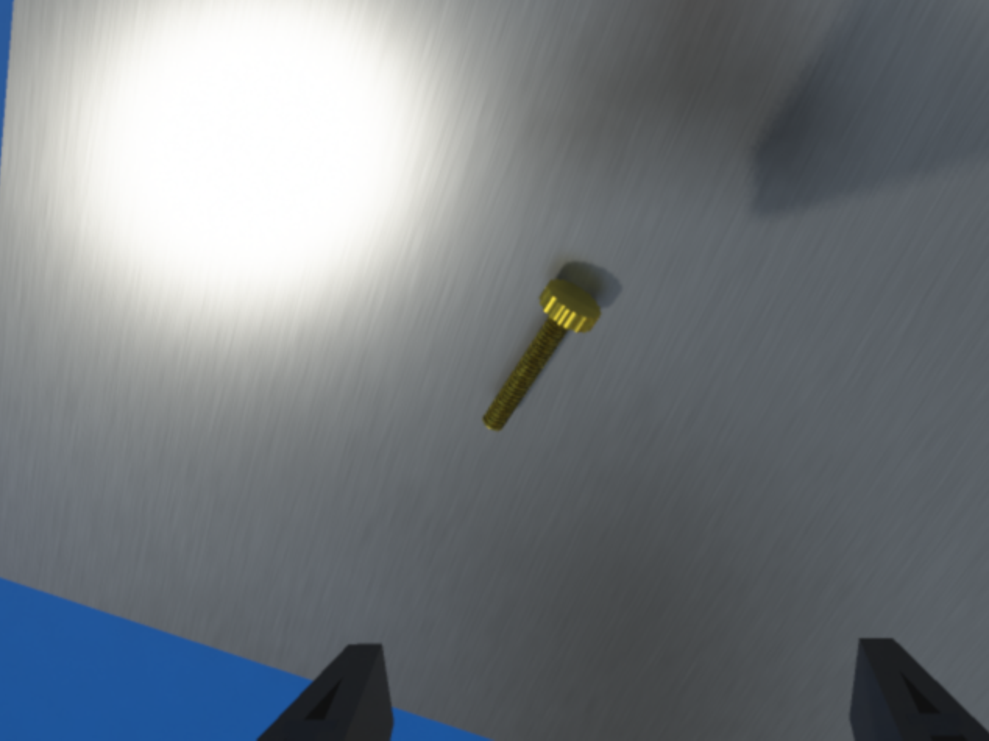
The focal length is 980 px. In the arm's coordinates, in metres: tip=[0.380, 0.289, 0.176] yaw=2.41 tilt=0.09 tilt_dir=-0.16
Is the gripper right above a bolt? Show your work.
Bolt: pixel (563, 317)
Where the gripper would land: (649, 319)
Error right in the image ≈ -0.019 m
Error up in the image ≈ 0.007 m
Image right, in the arm's axes = (cos(yaw), sin(yaw)) = (cos(2.41), sin(2.41)) = (-0.744, 0.668)
Image up, in the arm's axes = (-sin(yaw), cos(yaw)) = (-0.668, -0.744)
Move = error right × image right + error up × image up = -0.019 × (-0.744, 0.668) + 0.007 × (-0.668, -0.744) = (0.009, -0.018) m
Target = tip + move = (0.380, 0.289) + (0.009, -0.018) = (0.389, 0.271) m
Length of the move = √(0.009² + (-0.018)²) = 0.02012 m
Lined up (within 0.02 m)? 0.02012 ≥ 0.02, so no
